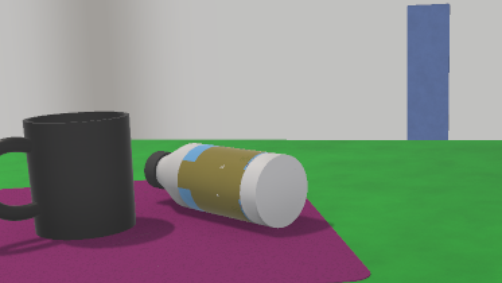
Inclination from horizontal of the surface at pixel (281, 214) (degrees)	90°
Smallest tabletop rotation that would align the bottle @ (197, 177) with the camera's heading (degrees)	42°
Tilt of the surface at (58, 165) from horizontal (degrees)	89°
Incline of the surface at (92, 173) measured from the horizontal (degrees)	89°
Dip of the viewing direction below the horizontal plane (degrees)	8°
